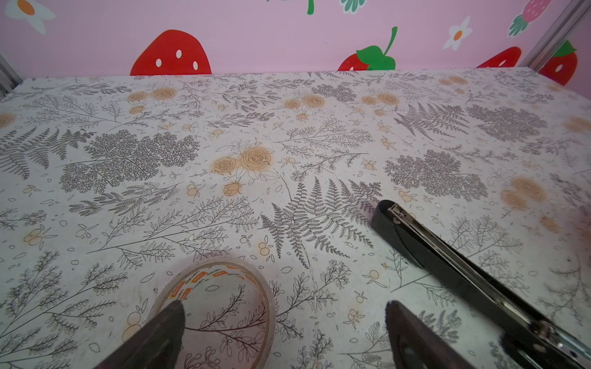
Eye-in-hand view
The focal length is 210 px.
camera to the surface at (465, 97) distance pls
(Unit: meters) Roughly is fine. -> Around 0.42 meters.
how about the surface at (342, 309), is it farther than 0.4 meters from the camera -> No.
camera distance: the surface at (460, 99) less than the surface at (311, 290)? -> No.
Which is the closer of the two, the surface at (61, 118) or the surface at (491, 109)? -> The surface at (61, 118).
